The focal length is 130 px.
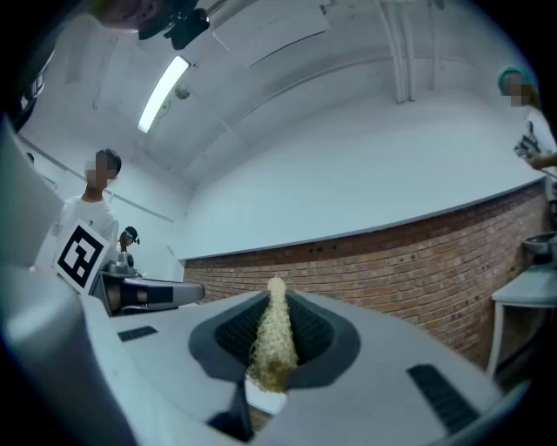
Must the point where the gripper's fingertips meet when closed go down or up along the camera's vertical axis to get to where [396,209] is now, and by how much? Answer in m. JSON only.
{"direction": "up", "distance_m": 0.155}

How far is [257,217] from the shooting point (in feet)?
4.118

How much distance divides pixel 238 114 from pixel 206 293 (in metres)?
2.433

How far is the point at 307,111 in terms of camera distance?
1397 millimetres

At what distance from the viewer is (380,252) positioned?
0.762 meters

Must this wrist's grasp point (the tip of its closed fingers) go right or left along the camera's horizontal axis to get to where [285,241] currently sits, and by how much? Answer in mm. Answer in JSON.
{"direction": "right", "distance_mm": 48}

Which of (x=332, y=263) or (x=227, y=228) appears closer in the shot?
(x=332, y=263)

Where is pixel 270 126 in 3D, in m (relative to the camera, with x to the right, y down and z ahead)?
(-0.135, -1.401, 1.615)

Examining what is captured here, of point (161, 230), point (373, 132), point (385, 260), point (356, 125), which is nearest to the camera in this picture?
point (385, 260)

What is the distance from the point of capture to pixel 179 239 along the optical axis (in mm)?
2099

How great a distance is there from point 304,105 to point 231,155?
53.73 inches

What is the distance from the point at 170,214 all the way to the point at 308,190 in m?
2.492

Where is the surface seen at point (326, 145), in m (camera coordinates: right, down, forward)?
(0.462, -0.789, 1.137)

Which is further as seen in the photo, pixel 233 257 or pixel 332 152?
pixel 233 257

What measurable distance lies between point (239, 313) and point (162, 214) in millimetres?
2808

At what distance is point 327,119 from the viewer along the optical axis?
1265mm

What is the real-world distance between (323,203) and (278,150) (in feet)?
3.181

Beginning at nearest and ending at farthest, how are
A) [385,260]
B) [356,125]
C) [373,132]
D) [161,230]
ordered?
1. [385,260]
2. [373,132]
3. [356,125]
4. [161,230]

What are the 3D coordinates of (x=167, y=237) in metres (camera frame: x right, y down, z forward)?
(-2.010, 0.217, 1.936)

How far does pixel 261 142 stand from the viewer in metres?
1.773

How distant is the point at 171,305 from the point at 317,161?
1.310 m

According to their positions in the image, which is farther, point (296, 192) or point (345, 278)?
point (296, 192)

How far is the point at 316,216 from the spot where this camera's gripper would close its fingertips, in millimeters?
901

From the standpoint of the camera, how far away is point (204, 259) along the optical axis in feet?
5.700

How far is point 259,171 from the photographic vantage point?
59.30 inches

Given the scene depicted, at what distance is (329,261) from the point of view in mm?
924

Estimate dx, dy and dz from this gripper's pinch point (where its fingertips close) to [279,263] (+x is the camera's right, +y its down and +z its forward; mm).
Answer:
(7, 281, 1016)
